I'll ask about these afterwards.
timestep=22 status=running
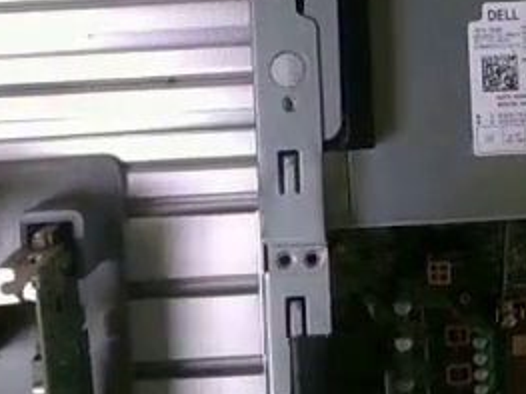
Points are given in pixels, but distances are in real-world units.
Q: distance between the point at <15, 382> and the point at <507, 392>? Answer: About 23.1cm
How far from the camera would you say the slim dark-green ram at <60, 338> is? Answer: About 32.1cm
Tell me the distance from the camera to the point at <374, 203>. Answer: About 22.1cm
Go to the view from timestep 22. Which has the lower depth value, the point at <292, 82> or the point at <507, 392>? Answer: The point at <292, 82>
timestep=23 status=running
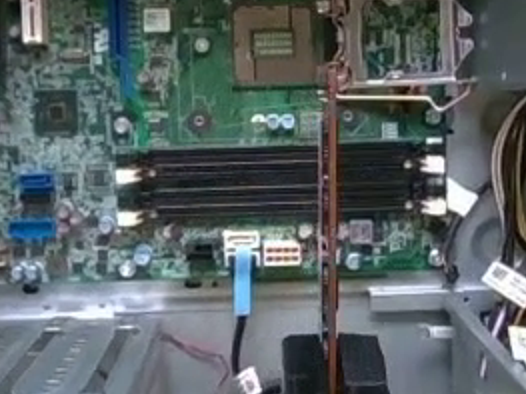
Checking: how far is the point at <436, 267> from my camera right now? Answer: About 40.9cm
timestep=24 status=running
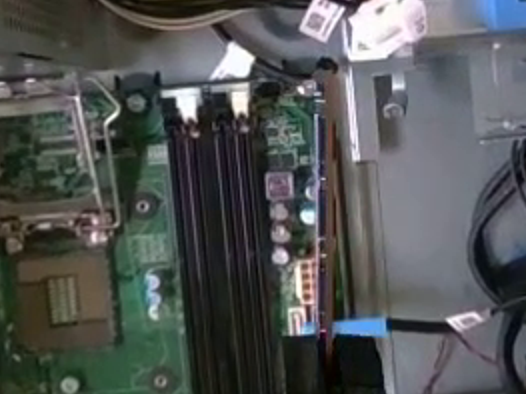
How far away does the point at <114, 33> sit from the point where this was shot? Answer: About 33.3cm
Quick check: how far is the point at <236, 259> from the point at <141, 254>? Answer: About 4.1cm
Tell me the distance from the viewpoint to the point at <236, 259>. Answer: About 33.1cm
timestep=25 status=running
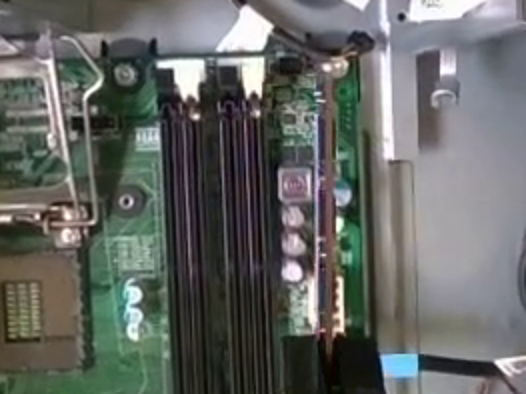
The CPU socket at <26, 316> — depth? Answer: About 27.7cm
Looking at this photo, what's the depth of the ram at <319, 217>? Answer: About 26.1cm
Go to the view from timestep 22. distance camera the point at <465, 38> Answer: About 21.6cm
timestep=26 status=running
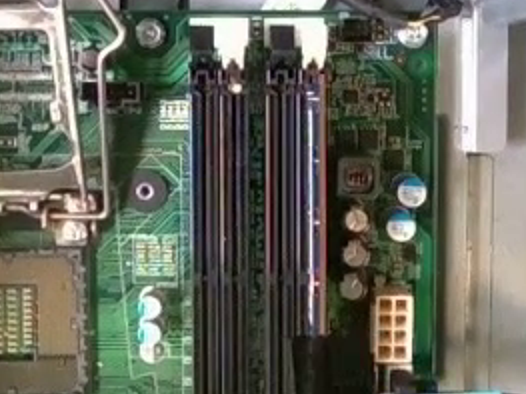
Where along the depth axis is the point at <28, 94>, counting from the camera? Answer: About 21.5cm
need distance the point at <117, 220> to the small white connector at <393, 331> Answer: About 8.1cm
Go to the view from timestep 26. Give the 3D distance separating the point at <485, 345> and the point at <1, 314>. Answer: About 14.2cm
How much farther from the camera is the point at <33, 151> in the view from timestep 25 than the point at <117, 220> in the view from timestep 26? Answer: 5.0cm
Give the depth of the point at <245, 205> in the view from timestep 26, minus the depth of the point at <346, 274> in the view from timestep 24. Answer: -13.4cm
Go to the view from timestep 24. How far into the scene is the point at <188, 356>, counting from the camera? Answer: About 34.1cm
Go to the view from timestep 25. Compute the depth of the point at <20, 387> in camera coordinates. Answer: About 28.1cm
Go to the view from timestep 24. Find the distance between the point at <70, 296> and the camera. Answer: About 33.8cm
